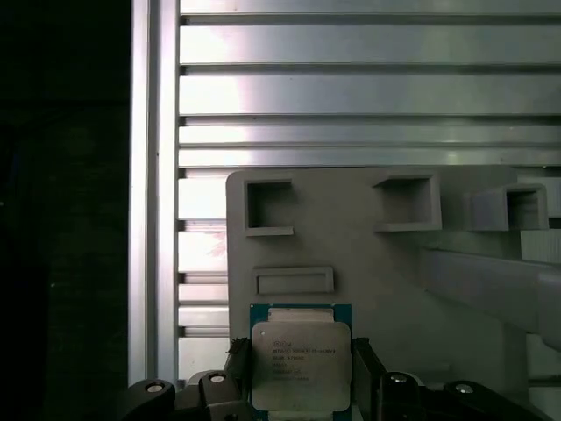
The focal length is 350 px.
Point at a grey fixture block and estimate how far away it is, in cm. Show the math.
Location: (514, 206)
Edges: (505, 186), (507, 230)
Size in the image = √((507 − 505)² + (230 − 186)²) = 44 px
Real size ≈ 2.8 cm
Distance from the camera = focal length × real size / size in the image = 350 × 2.8 / 44 = 22.3 cm
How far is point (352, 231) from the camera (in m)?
0.26
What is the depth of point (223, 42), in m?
0.27
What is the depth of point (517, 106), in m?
0.27
